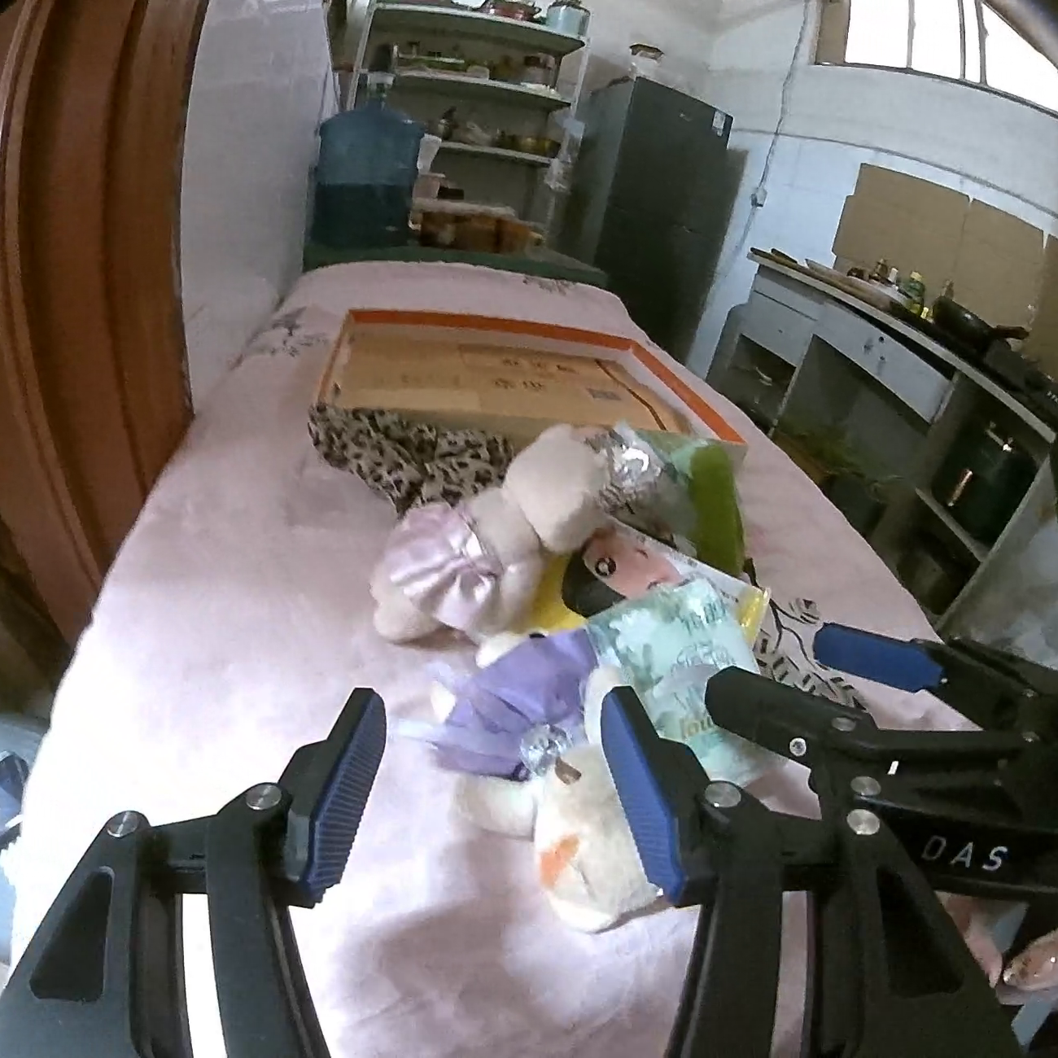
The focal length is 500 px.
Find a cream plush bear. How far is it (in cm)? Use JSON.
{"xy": [464, 567], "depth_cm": 18.6}
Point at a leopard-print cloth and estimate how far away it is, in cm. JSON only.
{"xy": [414, 465], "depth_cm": 25.2}
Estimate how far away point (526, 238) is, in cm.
113.7
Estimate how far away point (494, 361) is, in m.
0.438
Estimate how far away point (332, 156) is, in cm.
85.6
